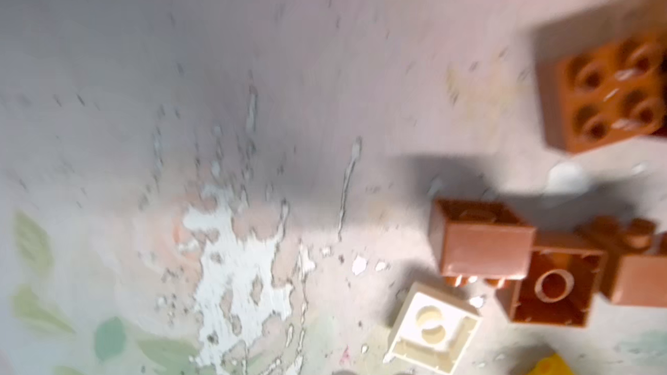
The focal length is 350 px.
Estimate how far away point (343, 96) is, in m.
0.14
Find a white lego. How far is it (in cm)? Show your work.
Location: (437, 323)
Endpoints: (419, 365), (449, 295)
Size in the image = √((449 − 419)² + (365 − 295)²) = 76 px
Actual size ≈ 3.4 cm
Distance = focal length × actual size ÷ size in the image = 350 × 3.4 ÷ 76 = 15.7 cm
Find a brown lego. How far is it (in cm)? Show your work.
Location: (653, 273)
Endpoints: (639, 305), (644, 219)
Size in the image = √((644 − 639)² + (305 − 219)²) = 86 px
Actual size ≈ 3.3 cm
Distance = focal length × actual size ÷ size in the image = 350 × 3.3 ÷ 86 = 13.4 cm
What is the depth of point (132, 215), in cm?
15.2
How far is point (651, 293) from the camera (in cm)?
12.8
